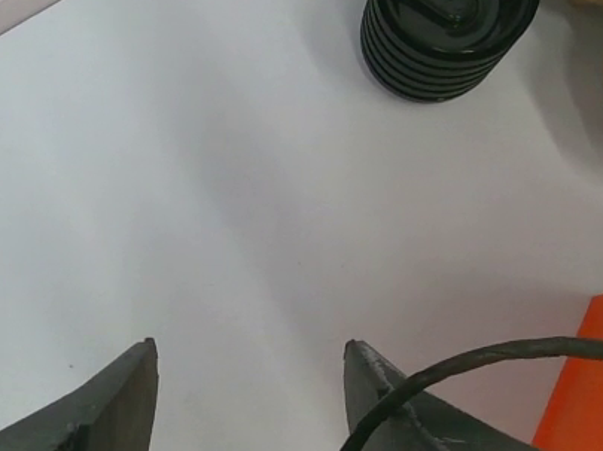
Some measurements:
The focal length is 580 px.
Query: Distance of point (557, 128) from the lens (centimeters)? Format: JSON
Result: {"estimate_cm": 40.0}
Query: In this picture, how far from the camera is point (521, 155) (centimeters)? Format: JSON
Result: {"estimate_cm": 39.8}
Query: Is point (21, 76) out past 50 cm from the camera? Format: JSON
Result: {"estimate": false}
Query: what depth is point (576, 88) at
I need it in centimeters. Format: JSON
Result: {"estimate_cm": 40.3}
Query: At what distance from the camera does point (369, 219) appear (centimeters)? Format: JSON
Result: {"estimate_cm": 39.5}
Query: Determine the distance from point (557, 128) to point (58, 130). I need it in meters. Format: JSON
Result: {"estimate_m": 0.339}
